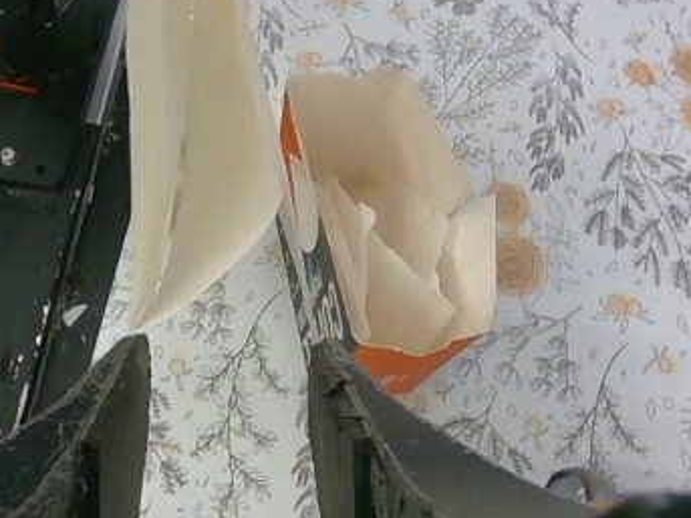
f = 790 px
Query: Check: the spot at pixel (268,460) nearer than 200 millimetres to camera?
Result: nope
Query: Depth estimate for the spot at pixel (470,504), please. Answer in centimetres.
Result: 7.6 centimetres
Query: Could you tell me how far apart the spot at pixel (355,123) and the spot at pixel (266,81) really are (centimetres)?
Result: 13.6 centimetres
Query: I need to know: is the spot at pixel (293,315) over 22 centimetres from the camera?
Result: yep
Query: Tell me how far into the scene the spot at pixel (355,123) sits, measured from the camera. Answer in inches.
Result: 15.8 inches
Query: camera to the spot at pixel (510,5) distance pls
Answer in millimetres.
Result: 567 millimetres
